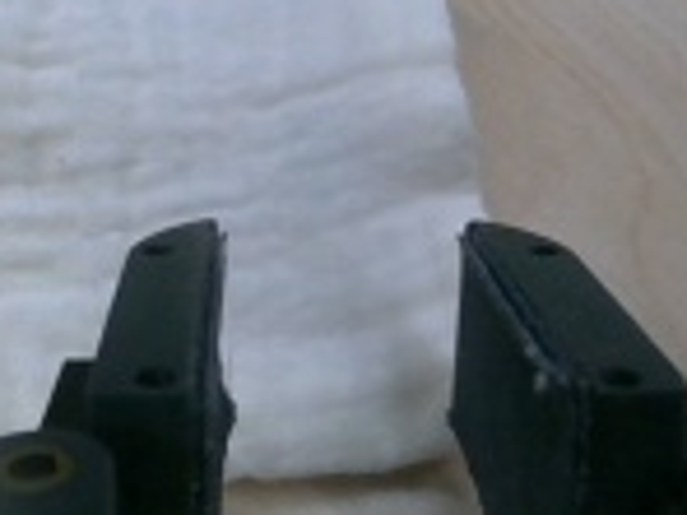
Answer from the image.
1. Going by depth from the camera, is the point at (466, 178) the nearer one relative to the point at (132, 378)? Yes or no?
No.
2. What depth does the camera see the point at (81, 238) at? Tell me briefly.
Estimated at 0.124 metres.
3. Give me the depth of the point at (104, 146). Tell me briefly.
I'd say 0.128 metres.
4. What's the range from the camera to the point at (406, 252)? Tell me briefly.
0.118 metres, roughly.
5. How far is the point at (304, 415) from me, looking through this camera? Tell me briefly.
I'd say 0.126 metres.
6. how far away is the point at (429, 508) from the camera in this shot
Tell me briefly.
Maybe 0.123 metres.
